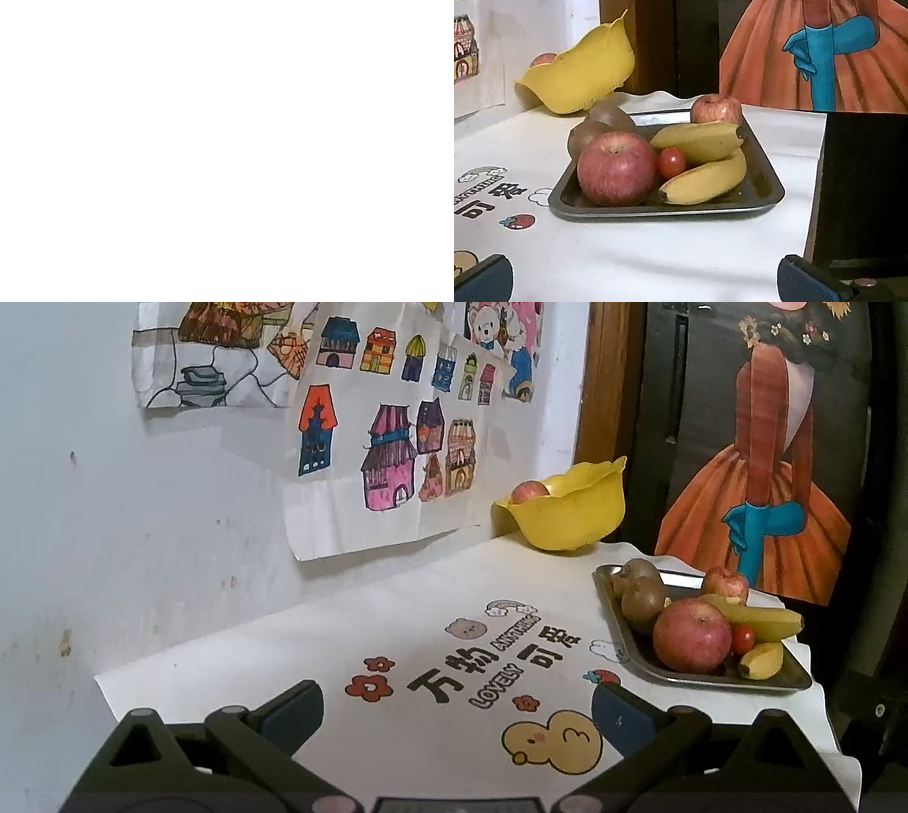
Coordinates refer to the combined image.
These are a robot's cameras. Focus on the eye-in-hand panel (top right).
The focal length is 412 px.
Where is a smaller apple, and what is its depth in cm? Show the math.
Position in the image: (716, 110)
Edge pixels: (691, 108), (742, 110)
Span in the image = √((742 − 691)² + (110 − 108)²) = 51 px
Real span ≈ 6.0 cm
Depth = focal length × real span ÷ span in the image = 412 × 6.0 ÷ 51 = 48.5 cm
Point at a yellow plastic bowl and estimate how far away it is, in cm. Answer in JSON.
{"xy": [580, 76], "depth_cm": 60.2}
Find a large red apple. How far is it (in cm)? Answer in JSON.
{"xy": [617, 169], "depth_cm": 33.4}
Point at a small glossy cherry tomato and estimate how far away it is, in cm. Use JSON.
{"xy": [672, 162], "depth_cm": 33.8}
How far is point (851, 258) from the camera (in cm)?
112.0
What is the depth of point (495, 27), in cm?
62.5
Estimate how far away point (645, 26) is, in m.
0.822
